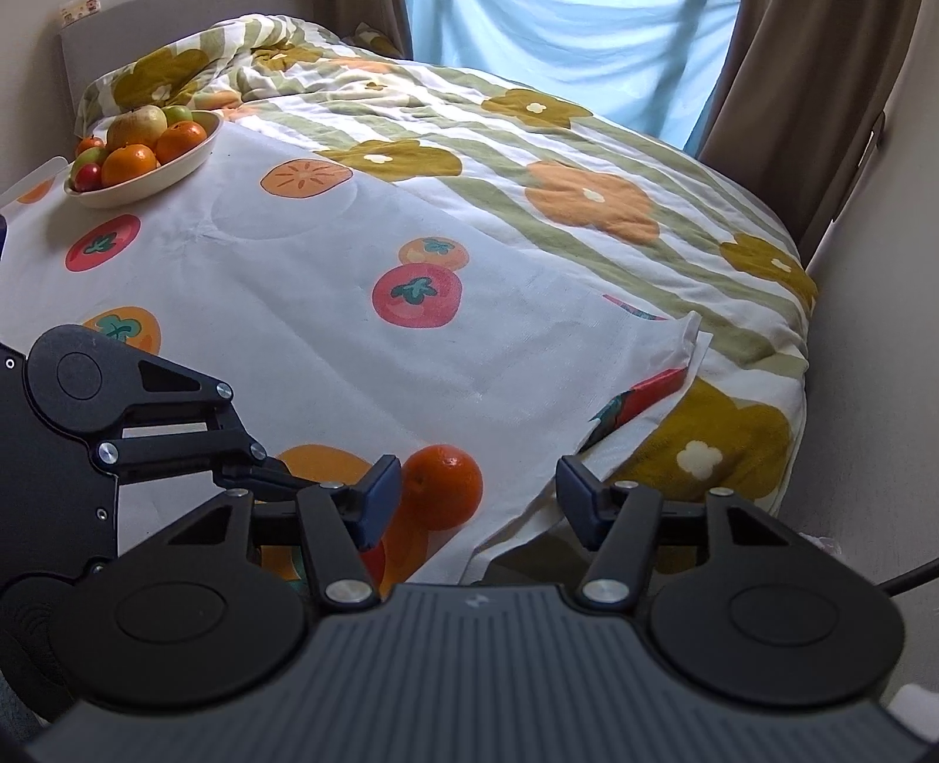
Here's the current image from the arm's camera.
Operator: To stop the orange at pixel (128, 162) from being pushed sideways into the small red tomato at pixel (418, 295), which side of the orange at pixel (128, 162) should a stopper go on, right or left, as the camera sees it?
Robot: right
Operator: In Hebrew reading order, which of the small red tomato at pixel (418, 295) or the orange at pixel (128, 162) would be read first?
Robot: the small red tomato
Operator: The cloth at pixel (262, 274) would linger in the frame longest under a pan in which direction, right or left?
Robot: left
